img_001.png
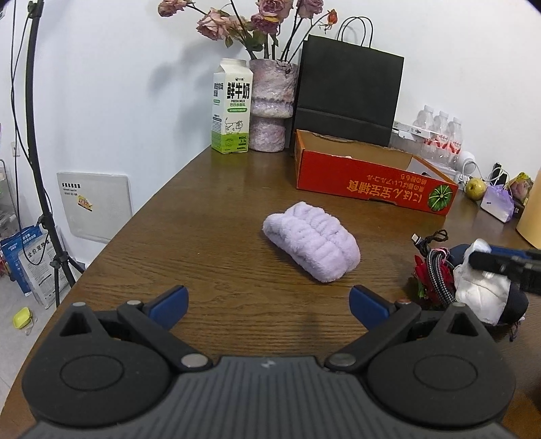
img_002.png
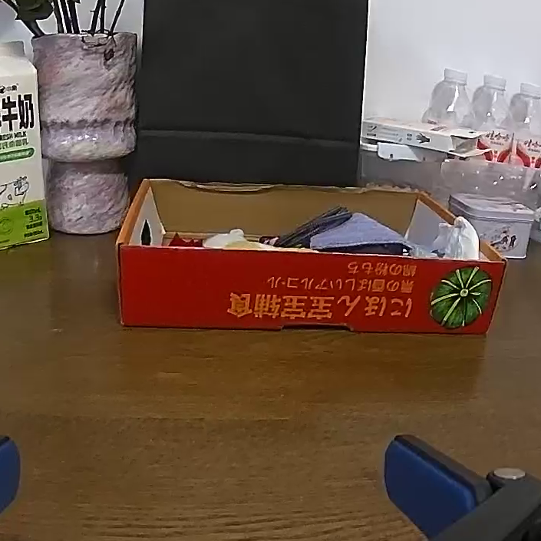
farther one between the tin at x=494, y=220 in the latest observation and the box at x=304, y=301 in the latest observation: the tin
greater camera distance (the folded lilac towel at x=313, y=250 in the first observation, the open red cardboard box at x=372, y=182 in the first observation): the open red cardboard box
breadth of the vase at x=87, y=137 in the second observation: 10.7 centimeters
